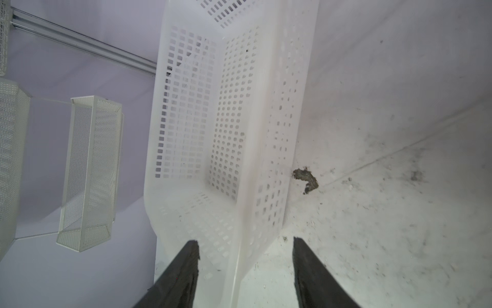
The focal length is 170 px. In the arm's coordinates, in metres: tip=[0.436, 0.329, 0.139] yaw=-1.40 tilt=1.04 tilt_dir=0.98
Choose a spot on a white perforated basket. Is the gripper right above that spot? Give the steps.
White perforated basket: pixel (226, 120)
Spot straight below the gripper: (334, 218)
Offset right in the picture ≈ -0.167 m
Offset up in the picture ≈ 0.134 m
Picture right, in the arm's axes = (cos(yaw), sin(yaw)) = (cos(-1.40), sin(-1.40)) = (0.170, -0.985)
Picture up, in the arm's axes = (-sin(yaw), cos(yaw)) = (0.985, 0.170)
Move = offset right × picture right + offset up × picture up = -0.167 × (0.170, -0.985) + 0.134 × (0.985, 0.170) = (0.104, 0.187) m
Target = tip + move = (0.436, 0.329) + (0.104, 0.187) = (0.540, 0.516) m
Distance to move = √(0.104² + 0.187²) = 0.214 m
Lined up (within 0.02 m)? 0.214 ≥ 0.02, so no
